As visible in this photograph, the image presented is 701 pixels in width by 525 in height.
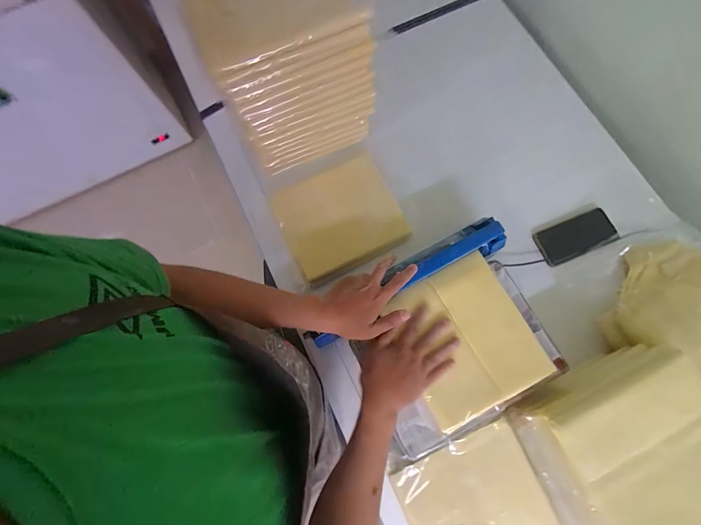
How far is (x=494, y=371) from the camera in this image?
464 millimetres

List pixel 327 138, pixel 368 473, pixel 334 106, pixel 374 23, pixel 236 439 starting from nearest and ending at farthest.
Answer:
pixel 236 439
pixel 368 473
pixel 374 23
pixel 334 106
pixel 327 138

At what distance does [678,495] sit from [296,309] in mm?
586

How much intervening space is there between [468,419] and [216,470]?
399mm

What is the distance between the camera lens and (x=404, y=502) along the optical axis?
0.443 meters

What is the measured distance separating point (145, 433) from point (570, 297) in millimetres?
684

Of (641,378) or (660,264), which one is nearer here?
(641,378)

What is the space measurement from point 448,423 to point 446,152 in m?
0.550

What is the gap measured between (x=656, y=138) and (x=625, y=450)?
1.972ft

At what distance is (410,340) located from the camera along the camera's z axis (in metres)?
0.458

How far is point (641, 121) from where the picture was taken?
605mm

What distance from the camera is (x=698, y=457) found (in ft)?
1.370

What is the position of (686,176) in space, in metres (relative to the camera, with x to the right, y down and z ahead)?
(0.688, -0.176, 0.610)

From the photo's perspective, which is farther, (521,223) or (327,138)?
(521,223)

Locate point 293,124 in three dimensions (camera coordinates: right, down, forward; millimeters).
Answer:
(-104, -253, 544)

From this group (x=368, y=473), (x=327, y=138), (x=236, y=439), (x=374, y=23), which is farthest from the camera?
(x=327, y=138)

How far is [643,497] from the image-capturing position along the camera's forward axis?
1.333 feet

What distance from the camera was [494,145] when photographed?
652mm

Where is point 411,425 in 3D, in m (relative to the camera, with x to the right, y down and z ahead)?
(0.096, 0.257, 0.468)

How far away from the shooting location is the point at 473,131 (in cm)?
65.0

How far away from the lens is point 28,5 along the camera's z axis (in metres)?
1.079

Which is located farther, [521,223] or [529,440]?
[521,223]

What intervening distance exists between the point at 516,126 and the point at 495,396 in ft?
1.807
